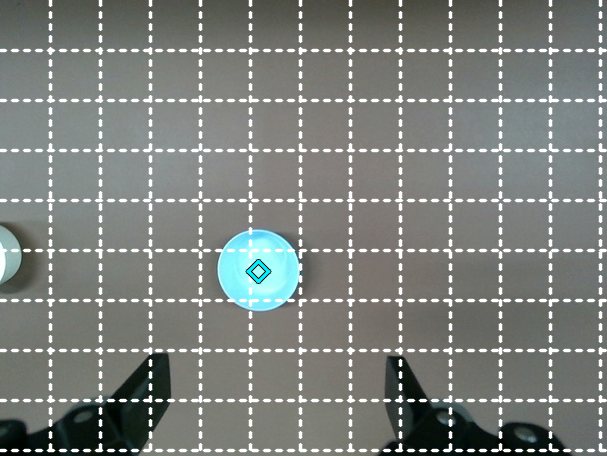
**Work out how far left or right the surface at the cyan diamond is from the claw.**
left by 2 inches

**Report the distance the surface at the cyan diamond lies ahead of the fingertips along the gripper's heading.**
roughly 16 inches

